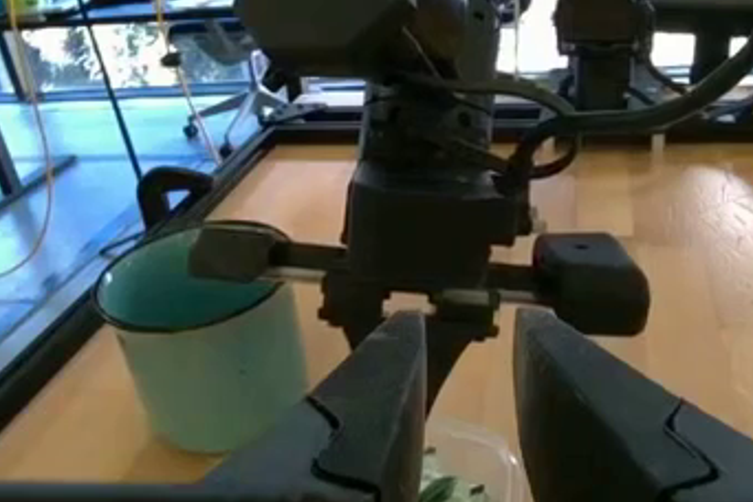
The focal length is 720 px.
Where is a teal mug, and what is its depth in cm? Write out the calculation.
Location: (208, 331)
Edge pixels: (133, 371), (291, 298)
Apparent span = √((291 − 133)² + (371 − 298)²) = 174 px
Real span ≈ 9.1 cm
Distance = focal length × real span / apparent span = 720 × 9.1 / 174 = 37.7 cm
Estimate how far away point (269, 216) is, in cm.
66.0
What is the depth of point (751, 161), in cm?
65.6
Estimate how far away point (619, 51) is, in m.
0.680
